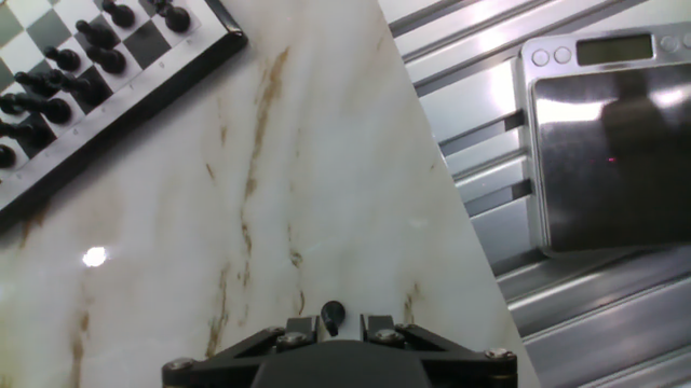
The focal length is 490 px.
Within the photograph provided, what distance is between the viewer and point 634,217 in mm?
275

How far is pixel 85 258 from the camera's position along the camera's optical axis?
31.3 cm

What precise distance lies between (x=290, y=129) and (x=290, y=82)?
0.03 metres

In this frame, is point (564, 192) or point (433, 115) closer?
point (564, 192)

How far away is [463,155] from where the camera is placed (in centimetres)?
29.8

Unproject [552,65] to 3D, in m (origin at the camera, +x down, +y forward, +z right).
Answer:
(-0.072, 0.285, 0.118)

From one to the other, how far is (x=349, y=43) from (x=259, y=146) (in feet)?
0.28

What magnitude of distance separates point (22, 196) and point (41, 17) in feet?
0.36

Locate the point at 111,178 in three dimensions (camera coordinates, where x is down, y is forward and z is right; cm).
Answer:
(-0.7, 31.2, -15.1)

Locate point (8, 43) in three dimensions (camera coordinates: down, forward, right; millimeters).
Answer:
(-91, 303, -212)

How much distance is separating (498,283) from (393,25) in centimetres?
17.1

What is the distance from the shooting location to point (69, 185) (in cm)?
31.4

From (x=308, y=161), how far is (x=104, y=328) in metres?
0.17

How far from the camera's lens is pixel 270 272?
304 mm

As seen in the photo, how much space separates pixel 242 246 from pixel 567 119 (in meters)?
0.21

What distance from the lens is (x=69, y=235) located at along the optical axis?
0.31 meters

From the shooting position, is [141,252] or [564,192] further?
[141,252]

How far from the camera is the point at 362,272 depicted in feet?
0.98

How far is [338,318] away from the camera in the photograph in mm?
292

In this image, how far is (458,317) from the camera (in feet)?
0.96
